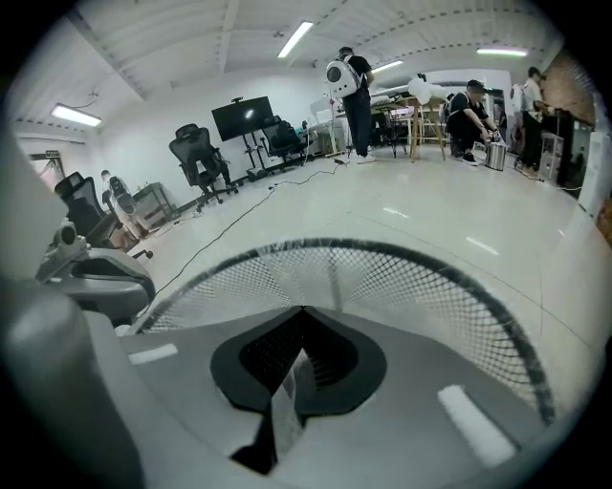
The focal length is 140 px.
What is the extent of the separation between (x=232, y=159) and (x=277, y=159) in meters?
1.075

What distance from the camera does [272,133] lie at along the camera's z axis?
254.8 cm

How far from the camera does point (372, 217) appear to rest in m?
0.598

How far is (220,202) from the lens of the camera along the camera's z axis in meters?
1.794

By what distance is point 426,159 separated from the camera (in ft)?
4.363

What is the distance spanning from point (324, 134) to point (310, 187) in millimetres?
3147

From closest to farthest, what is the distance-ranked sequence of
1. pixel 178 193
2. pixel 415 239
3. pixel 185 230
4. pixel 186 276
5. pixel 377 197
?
pixel 415 239 → pixel 186 276 → pixel 377 197 → pixel 185 230 → pixel 178 193

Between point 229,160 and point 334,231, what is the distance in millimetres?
3375

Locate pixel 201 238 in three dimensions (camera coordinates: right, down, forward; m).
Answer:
(-0.769, -0.009, 0.936)

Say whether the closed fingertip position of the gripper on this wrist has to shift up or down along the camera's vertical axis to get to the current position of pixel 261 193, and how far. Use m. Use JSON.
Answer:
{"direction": "up", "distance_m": 0.564}

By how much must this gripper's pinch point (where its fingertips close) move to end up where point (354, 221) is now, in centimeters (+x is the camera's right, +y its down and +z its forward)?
(22.1, -13.4, 50.2)

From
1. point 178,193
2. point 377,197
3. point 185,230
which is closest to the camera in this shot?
point 377,197

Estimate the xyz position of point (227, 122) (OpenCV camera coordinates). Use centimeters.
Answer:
(-156.6, -234.7, 221.3)

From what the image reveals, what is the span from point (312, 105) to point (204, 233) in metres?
4.277

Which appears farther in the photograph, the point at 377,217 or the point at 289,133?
the point at 289,133

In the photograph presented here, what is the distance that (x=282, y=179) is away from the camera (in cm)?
193.8

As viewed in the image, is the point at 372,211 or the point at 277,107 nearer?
the point at 372,211

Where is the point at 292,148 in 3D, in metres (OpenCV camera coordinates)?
(-0.252, -1.751, 2.502)

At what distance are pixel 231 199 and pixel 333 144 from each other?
250.0 cm

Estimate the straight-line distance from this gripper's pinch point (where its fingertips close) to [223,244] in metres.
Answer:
0.780

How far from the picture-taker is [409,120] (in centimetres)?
254.0

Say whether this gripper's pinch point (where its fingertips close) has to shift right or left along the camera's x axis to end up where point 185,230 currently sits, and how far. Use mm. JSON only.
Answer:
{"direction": "left", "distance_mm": 1266}

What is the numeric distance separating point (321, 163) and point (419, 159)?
4.949 feet

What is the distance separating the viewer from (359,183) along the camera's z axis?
1012 millimetres

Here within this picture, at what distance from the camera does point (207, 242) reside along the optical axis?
0.840 m

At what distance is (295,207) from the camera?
0.903 meters

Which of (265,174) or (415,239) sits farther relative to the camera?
(265,174)
